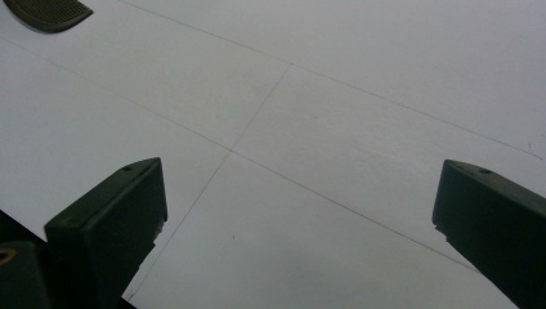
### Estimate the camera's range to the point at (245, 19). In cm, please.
approximately 26.0 centimetres

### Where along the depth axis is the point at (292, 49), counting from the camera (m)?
approximately 0.241 metres

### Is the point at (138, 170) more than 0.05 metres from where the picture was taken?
yes

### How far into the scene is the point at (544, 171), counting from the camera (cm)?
approximately 18.4 centimetres

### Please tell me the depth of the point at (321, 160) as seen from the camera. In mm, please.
approximately 194 millimetres

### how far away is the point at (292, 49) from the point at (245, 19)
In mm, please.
approximately 59 millimetres

